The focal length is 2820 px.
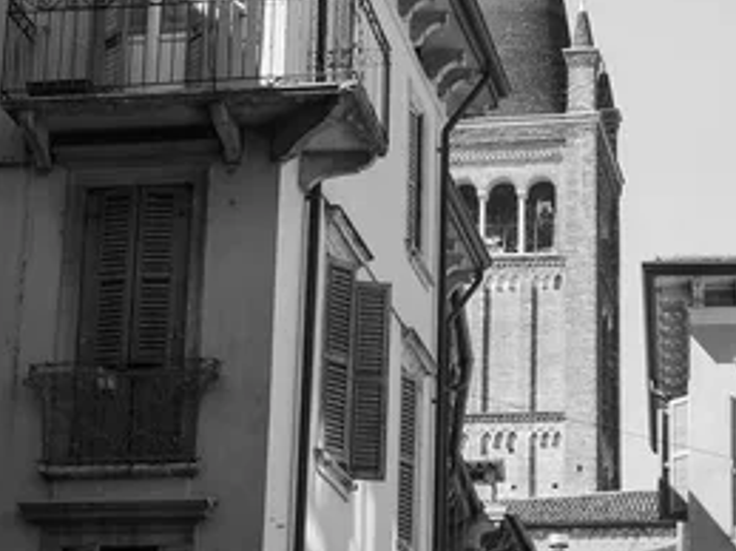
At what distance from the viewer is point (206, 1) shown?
23.8m

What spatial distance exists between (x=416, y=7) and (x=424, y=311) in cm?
320

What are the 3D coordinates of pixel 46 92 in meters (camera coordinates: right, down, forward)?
(-2.70, -1.54, 23.82)

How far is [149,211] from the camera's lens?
23.9 m

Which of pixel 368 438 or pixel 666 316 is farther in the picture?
pixel 666 316

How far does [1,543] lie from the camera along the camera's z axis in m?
23.3

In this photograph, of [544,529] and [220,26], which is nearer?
[220,26]

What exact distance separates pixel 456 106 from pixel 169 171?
8253mm

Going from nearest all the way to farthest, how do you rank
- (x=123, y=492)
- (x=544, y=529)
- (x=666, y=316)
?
(x=123, y=492)
(x=666, y=316)
(x=544, y=529)

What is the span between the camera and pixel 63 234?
23.9 meters

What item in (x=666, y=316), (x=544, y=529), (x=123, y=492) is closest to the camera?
(x=123, y=492)

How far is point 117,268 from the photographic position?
23832 millimetres

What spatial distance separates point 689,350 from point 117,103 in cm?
1411

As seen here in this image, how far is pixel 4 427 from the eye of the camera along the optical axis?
23.6m

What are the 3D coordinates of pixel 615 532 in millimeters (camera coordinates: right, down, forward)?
(6814, 7088, 77677)

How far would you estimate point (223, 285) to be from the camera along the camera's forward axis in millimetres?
23542

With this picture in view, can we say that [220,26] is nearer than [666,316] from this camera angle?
Yes

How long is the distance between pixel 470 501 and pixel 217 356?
16.2m

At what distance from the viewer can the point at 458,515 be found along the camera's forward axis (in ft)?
125

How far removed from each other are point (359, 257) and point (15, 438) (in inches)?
157

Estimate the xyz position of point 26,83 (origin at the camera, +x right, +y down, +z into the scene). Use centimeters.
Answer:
(-288, -162, 2391)

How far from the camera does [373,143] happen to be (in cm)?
2350

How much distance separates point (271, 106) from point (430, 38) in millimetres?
7017
